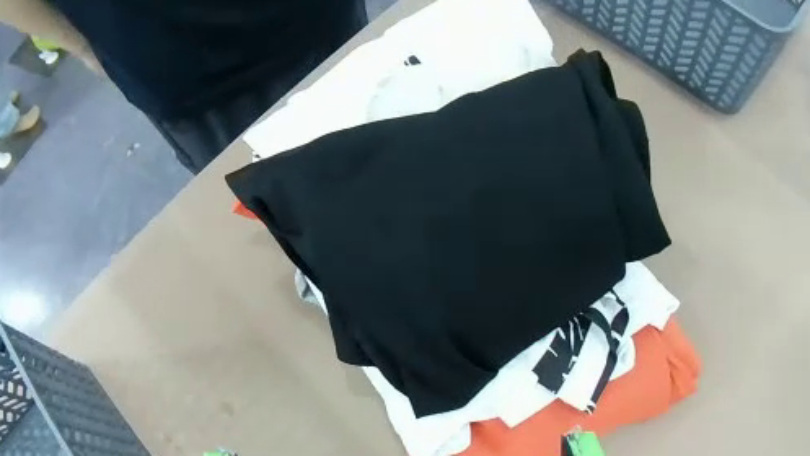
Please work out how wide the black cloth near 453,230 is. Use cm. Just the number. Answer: 13.6
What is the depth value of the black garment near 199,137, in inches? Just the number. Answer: 29.4
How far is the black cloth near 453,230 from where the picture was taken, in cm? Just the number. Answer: 27.5
